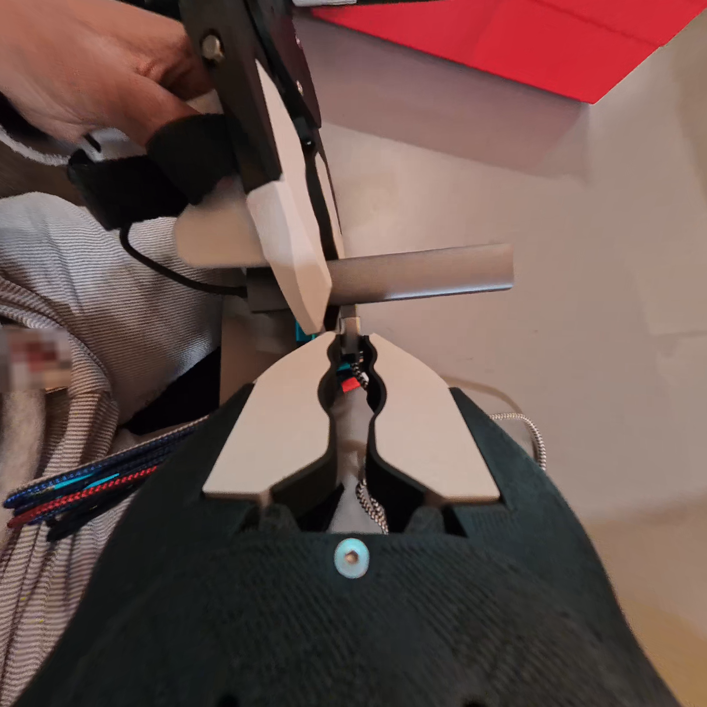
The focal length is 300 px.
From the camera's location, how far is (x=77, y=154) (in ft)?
0.460

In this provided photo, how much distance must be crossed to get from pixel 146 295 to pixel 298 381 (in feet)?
0.827

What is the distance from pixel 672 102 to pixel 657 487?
1.276 feet

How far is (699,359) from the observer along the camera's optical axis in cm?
24.5

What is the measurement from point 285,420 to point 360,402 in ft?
0.331

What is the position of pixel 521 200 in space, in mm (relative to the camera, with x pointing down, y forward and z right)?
(-123, 240, 136)

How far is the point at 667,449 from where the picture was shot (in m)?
0.220

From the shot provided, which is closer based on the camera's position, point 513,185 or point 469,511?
point 469,511

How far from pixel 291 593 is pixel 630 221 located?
1.204 ft

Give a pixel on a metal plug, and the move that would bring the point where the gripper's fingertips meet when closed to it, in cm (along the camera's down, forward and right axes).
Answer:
[348,323], offset (-0.7, -0.7, -0.2)

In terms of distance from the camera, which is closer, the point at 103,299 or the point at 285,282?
the point at 285,282

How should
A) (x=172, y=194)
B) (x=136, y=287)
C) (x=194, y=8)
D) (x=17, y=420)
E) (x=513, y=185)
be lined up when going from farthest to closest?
(x=136, y=287) > (x=513, y=185) > (x=17, y=420) > (x=172, y=194) > (x=194, y=8)

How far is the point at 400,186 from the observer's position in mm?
218

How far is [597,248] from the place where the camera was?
0.810 feet

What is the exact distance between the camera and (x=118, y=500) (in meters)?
0.136

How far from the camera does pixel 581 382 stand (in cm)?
21.7

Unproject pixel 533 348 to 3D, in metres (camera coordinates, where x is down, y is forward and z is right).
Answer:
(-0.004, 0.214, 0.130)

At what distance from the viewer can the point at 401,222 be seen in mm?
212
